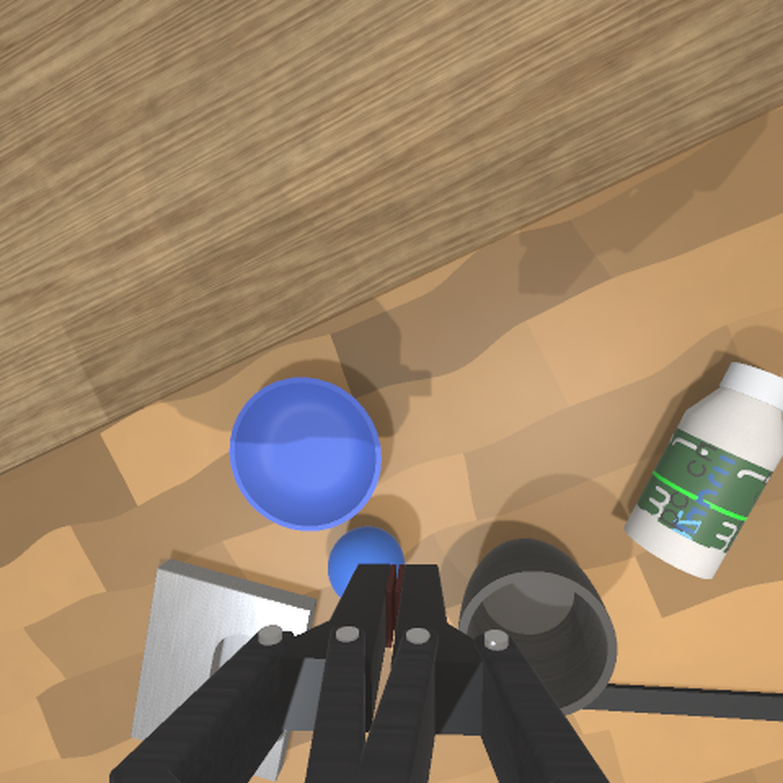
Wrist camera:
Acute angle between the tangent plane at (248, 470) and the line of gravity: 44°
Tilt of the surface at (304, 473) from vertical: 90°
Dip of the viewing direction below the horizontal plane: 78°
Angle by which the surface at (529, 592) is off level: 0°
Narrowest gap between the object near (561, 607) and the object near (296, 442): 2.7 in
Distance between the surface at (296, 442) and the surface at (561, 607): 7.0 in
